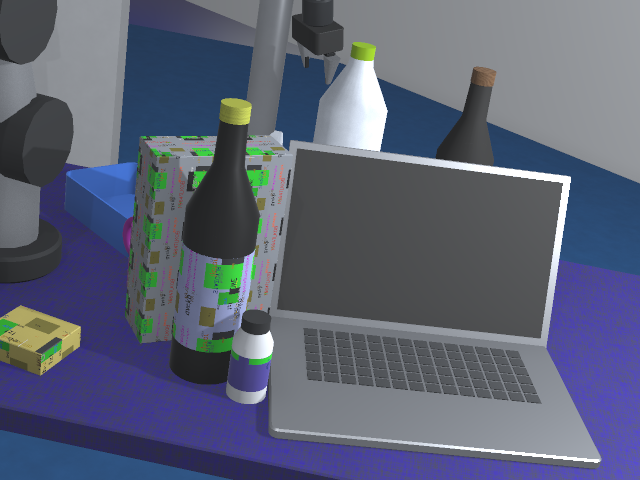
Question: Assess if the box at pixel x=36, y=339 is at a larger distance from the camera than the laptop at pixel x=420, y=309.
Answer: no

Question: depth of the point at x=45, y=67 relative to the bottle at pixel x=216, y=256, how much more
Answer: about 96.4 inches

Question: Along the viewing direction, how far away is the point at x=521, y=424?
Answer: about 41.5 inches

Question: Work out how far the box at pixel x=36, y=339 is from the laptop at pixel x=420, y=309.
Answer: about 17.8 inches

